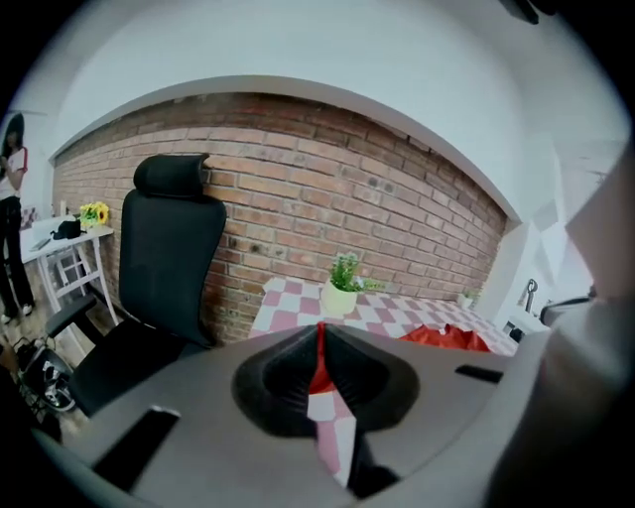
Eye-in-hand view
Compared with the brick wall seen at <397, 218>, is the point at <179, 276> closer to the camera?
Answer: yes
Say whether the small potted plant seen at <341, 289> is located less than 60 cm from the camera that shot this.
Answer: yes
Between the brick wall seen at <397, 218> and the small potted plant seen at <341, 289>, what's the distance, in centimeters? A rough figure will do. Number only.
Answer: 38
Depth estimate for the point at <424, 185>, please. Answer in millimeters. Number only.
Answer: 539
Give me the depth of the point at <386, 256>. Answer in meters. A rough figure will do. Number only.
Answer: 0.62
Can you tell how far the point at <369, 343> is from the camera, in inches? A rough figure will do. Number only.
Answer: 3
